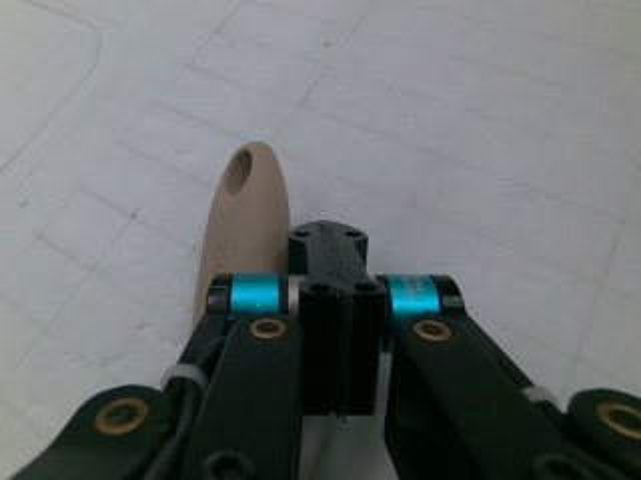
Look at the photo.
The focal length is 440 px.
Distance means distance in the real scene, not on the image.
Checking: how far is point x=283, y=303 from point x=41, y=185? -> 107 millimetres
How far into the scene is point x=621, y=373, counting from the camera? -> 99 millimetres
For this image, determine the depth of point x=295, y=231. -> 91 millimetres
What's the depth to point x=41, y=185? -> 133 millimetres
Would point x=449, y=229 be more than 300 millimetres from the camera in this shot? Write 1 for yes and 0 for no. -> 0
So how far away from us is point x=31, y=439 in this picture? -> 98 millimetres
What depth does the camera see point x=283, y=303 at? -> 73 millimetres
